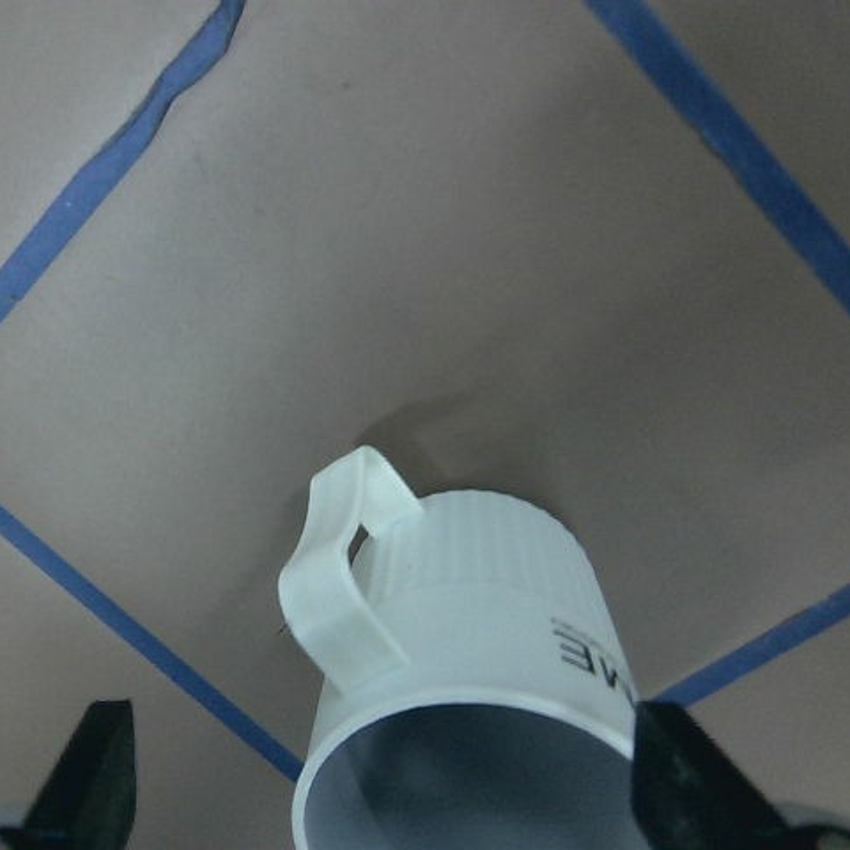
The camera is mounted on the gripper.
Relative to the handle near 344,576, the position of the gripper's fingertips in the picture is lower.
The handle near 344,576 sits 3 centimetres from the gripper's fingertips.
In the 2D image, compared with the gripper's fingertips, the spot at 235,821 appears lower.
